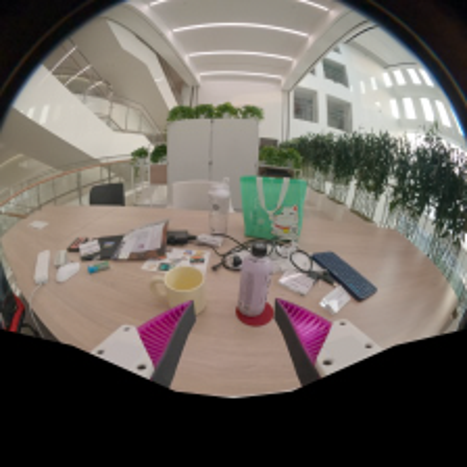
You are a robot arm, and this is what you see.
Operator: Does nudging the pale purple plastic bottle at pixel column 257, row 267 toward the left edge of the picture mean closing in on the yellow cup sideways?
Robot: Yes
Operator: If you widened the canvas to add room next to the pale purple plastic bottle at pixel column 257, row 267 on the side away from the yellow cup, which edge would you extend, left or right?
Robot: Right
